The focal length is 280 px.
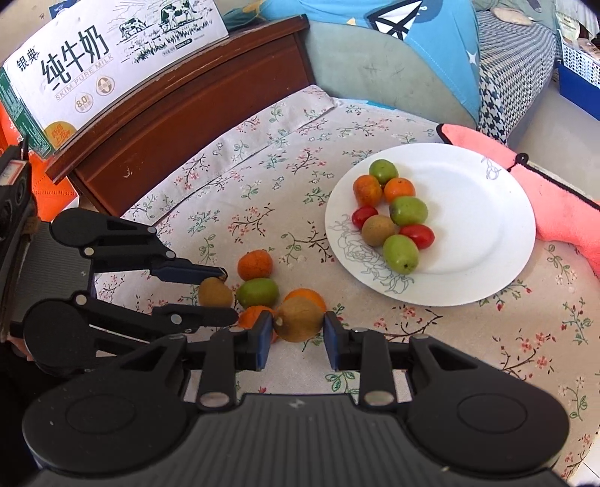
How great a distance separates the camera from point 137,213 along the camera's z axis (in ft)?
1.196

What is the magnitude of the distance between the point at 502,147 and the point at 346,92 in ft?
1.020

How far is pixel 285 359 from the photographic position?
0.671 feet

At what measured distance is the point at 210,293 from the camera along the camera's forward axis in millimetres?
190

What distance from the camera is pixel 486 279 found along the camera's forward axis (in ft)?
0.575

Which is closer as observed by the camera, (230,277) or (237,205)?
(230,277)

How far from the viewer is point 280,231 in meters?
0.286

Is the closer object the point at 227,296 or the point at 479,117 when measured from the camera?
the point at 227,296

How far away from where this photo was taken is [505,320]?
16.7 centimetres

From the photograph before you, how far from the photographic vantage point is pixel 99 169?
31.9 centimetres

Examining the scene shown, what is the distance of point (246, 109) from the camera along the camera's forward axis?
425 millimetres

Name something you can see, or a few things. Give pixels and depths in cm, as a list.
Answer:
- plate (488, 224): 20.9 cm
- floral cloth (262, 168): 37.4 cm

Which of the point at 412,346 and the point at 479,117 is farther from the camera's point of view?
the point at 479,117

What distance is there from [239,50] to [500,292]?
45.9 centimetres

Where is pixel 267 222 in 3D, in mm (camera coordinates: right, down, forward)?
(-31, -33, 301)

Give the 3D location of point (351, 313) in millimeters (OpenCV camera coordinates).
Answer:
(43, 48, 211)

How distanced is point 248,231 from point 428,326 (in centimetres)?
20.6

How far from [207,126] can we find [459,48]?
390 millimetres
